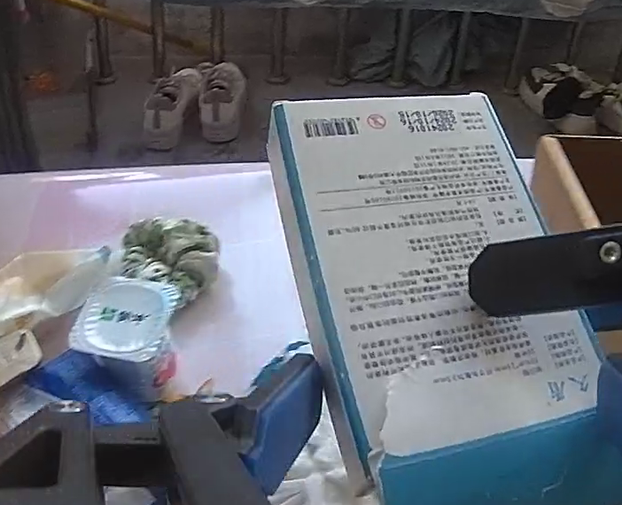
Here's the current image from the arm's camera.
Which is the more faraway one, pixel 101,376 or pixel 446,420? Answer: pixel 101,376
Give me the range from the camera to pixel 403,93. Report lengths in meters. Answer: approximately 1.59 m
is pixel 479,489 further away than 0.19 m from cam Answer: no
Give me the depth of pixel 331,239. Report lengths in meters. Answer: approximately 0.15 m
